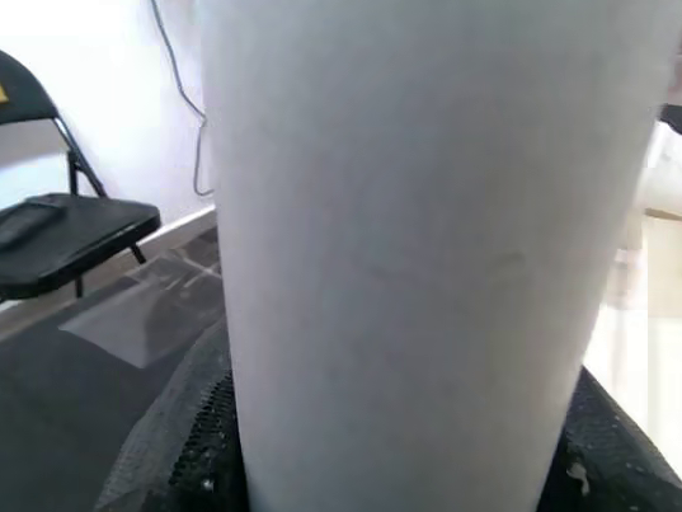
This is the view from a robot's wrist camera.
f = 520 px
The distance from the camera to point (611, 244) comes out to 2.1 inches.
Point (366, 499) sits 2.1 inches from the camera.
The actual distance between point (401, 324) and point (203, 431) is close to 1.1 inches.
Point (203, 431) appears at a camera distance of 2.4 inches.
Point (377, 56) sits 1.6 inches from the camera.
